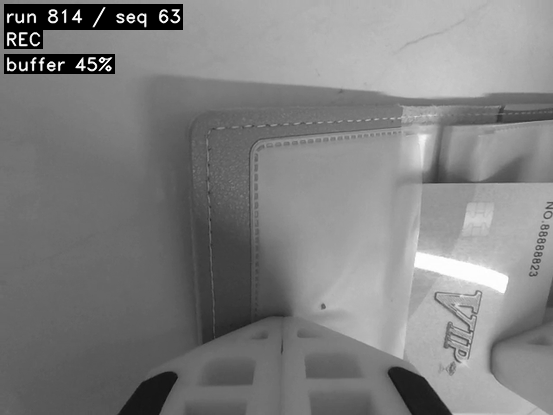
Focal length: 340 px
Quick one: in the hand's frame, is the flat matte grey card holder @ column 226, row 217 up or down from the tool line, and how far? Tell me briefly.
3.6 cm up in the wrist view.
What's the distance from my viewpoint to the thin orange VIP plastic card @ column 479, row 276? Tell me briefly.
The depth is 11.7 cm.
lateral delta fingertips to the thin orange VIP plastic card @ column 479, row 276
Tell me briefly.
I'd say 6.9 cm right.
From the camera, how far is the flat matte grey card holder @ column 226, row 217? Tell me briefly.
7.8 cm or so.
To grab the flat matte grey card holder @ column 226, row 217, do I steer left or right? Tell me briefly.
It's left for the flat matte grey card holder @ column 226, row 217.
